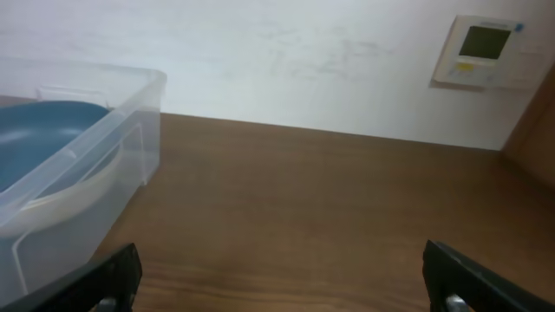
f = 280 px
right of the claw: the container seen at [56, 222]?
no
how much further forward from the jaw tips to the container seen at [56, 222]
3.7 inches
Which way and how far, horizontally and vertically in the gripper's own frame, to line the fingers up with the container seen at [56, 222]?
left by 6.4 inches, down by 2.4 inches
